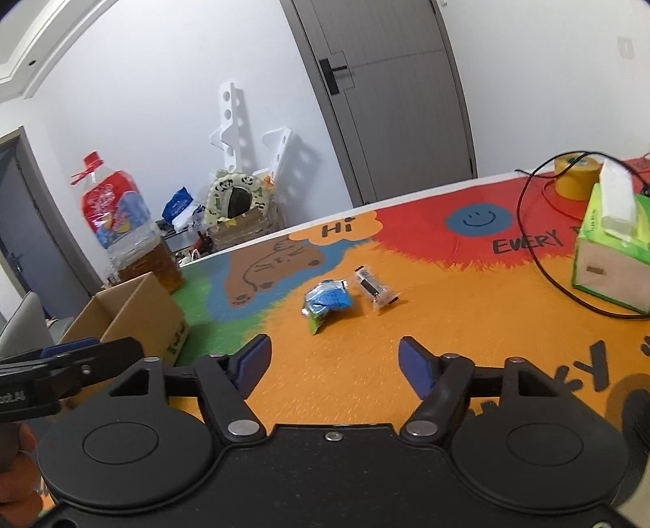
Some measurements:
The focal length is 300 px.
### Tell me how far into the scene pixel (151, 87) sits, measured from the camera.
It's 1.5 m away.

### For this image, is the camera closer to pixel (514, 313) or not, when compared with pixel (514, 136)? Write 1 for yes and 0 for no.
1

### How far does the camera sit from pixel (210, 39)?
Somewhere near 1.4 m.

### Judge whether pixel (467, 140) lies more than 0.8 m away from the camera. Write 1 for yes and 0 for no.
1

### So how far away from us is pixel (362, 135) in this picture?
Somewhere near 1.7 m.

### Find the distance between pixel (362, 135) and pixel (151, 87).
Just about 1.5 m.

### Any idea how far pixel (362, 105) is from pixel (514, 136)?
0.9 m

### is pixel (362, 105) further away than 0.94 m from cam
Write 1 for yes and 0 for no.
1

